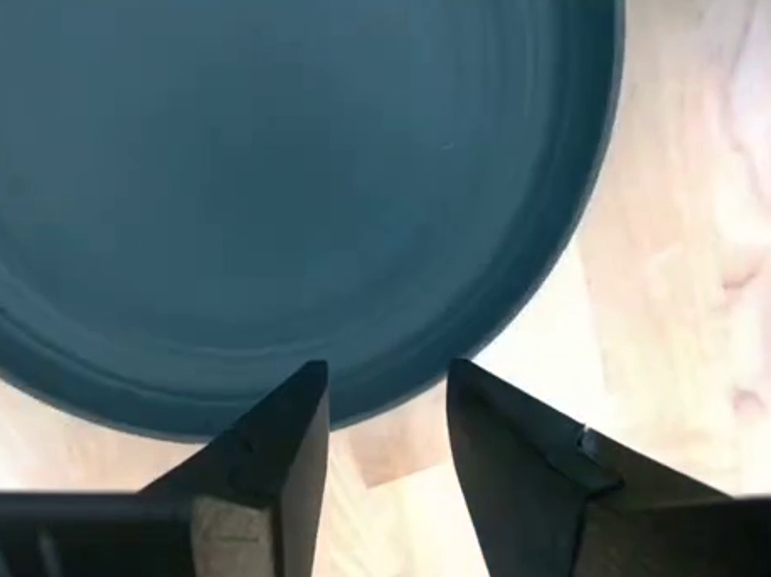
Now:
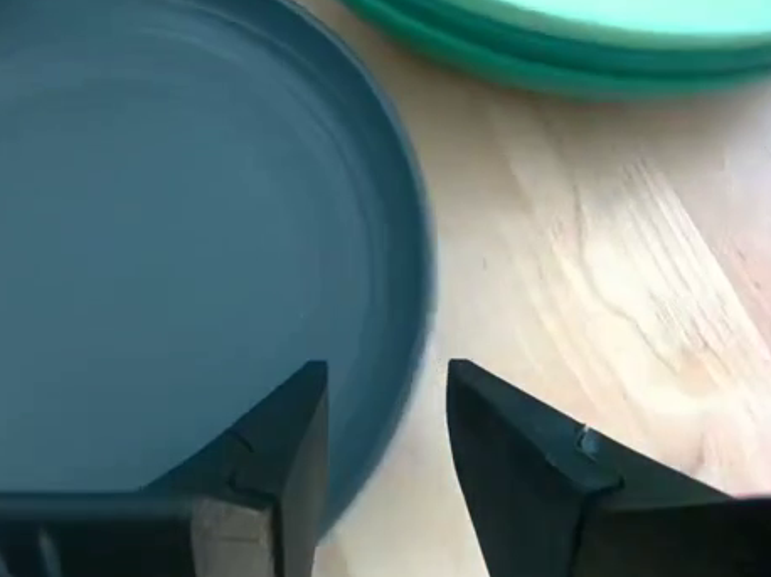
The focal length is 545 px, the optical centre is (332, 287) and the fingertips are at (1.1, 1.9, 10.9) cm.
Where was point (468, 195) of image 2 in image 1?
[640, 10]
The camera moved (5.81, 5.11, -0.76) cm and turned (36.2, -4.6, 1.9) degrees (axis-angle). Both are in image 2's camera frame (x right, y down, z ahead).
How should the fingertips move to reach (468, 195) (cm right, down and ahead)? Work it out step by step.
In image 1: (640, 10)
Lens distortion: small
Corrected for the turn = (640, 10) rotated by (-36.2, 4.6, -1.9) degrees = (661, 362)
Parallax in x = 661 - 468 = 193 px
Pixels from centre = 661 - 332 = 329 px
Depth = (focal length * move right - pixels from centre * move ahead) / parallax = (545 * 5.81 - 329 * (-0.76)) / 193 = (3166.45 - (-250.04)) / 193 = 3416.49 / 193 = 17.7 cm
Right of the camera = (x - centre x) * depth / focal length = (468 - 332) * 17.7 / 545 = 4.4 cm
Down from the camera = (y - centre y) * depth / focal length = (195 - 287) * 17.7 / 545 = -3.0 cm
From the fingertips = (right, down, depth) - fingertips = (4.4, -3.0, 17.7) - (1.1, 1.9, 10.9) = (3.3, -4.9, 6.8) cm
Would closing now pinch that exact spot? no
